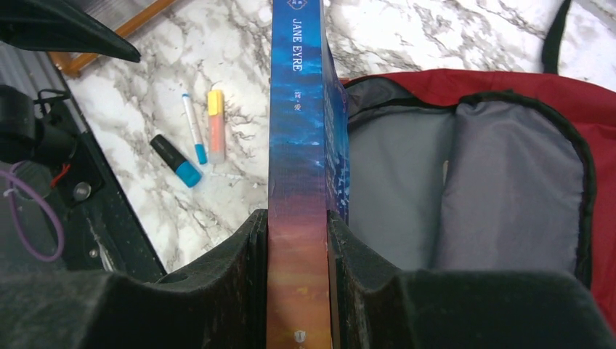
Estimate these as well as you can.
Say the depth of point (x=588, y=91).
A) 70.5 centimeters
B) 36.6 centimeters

B

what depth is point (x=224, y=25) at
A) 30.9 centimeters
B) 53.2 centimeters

B

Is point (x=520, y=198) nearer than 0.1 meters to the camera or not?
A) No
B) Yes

A

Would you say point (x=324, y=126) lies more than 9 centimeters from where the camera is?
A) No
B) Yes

B

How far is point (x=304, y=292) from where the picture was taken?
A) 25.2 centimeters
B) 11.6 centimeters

B

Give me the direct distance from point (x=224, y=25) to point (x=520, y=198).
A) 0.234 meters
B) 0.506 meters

B

